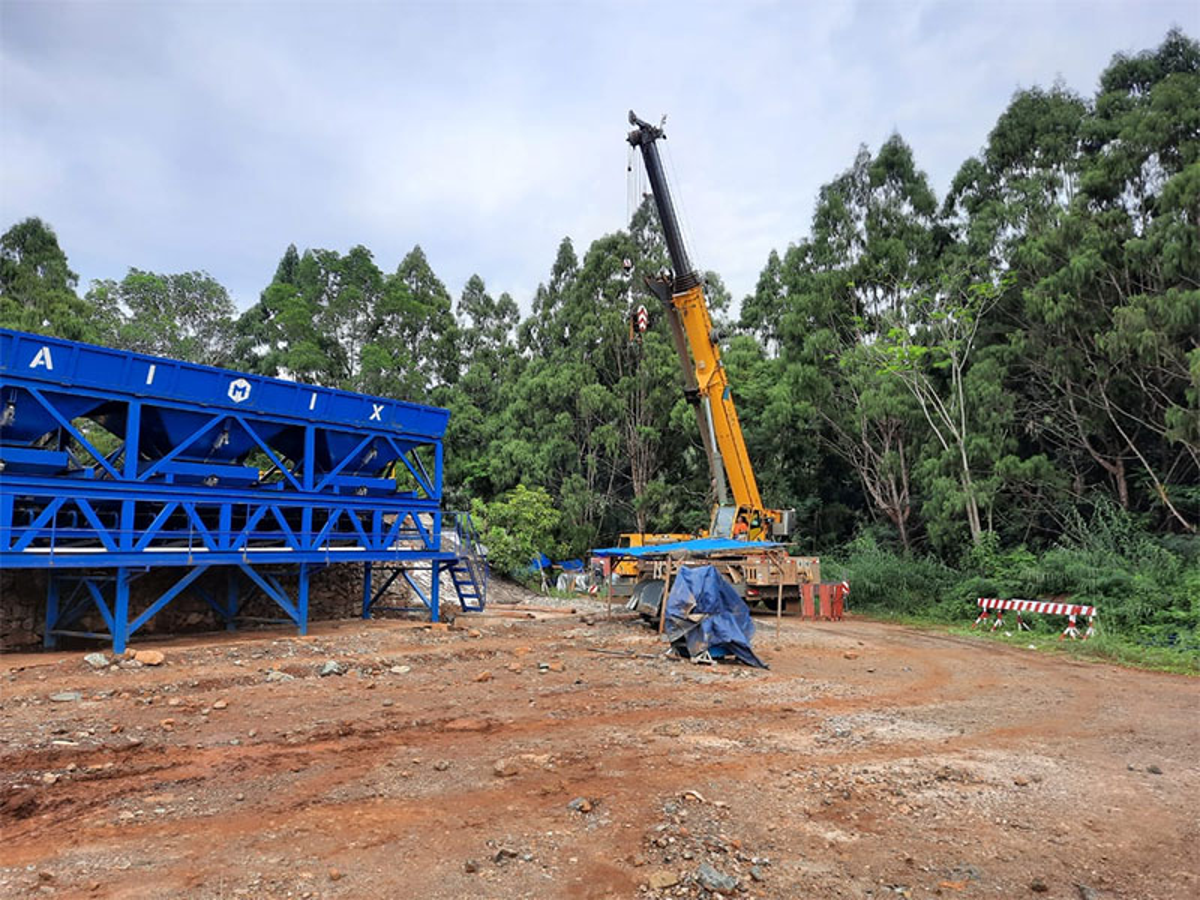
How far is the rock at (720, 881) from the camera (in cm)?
398.2
